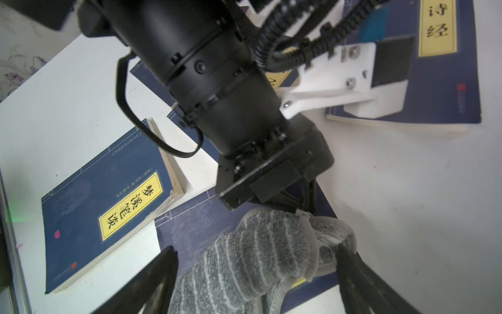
In this photo, is the gripper on the right or the left side of the grey knitted cloth @ (279, 247)?
=> left
which way must the book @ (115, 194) travel sideways to end up centred in the photo?
=> right
If the yellow title label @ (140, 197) were picked up and set down at the grey knitted cloth @ (279, 247), which way would it have moved across the image: left or right?
=> right
Compared with the book, is the grey knitted cloth @ (279, 247) closer to the camera or farther from it?
=> closer
Does sliding the grey knitted cloth @ (279, 247) across to the yellow title label bring it closer to the camera or take it farther from the camera?
=> farther
